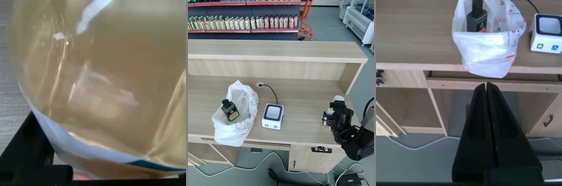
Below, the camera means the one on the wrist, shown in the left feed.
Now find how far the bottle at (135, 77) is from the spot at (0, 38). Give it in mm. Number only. 164
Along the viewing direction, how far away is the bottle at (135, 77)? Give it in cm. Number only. 18.5
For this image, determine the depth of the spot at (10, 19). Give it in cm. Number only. 21.0
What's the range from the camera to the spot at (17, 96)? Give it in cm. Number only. 16.7
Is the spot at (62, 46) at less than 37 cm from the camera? Yes
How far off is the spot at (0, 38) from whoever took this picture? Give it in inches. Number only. 7.7
